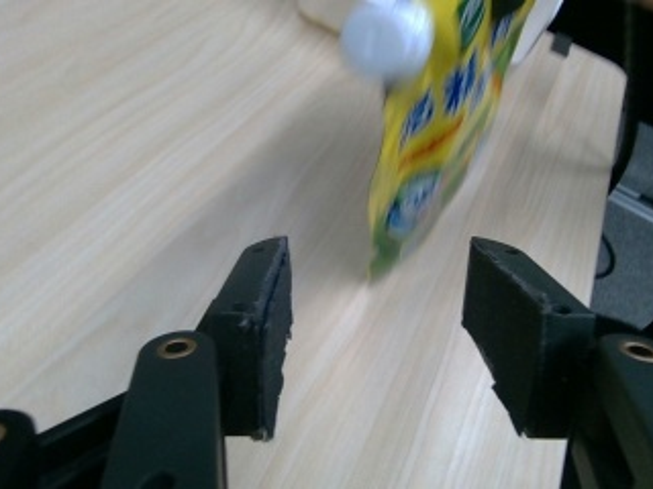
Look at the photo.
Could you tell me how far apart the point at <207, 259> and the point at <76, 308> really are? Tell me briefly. Roughly 74 millimetres in a straight line.
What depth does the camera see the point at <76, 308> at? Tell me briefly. About 240 millimetres.
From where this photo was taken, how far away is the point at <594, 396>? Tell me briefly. 68 millimetres, roughly.
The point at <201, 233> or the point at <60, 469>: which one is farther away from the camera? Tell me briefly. The point at <201, 233> lies farther out.
